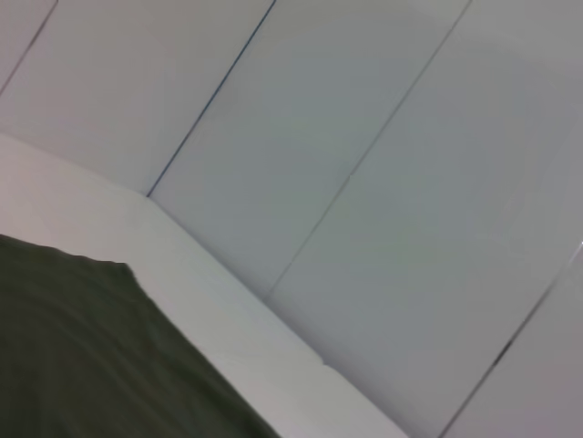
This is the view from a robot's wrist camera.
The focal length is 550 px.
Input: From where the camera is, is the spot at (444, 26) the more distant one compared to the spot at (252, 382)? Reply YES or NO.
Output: YES
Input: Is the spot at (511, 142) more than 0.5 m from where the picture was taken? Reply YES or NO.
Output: YES
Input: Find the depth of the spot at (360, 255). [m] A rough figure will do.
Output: about 1.00 m
